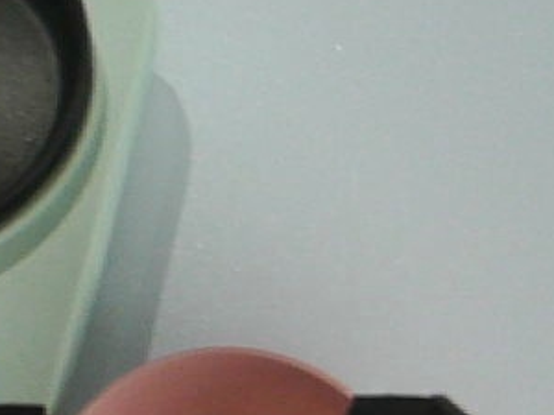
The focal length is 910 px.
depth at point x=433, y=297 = 39 centimeters.
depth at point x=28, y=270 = 33 centimeters.
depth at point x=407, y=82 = 44 centimeters.
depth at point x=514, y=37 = 45 centimeters.
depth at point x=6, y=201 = 33 centimeters.
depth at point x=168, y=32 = 45 centimeters.
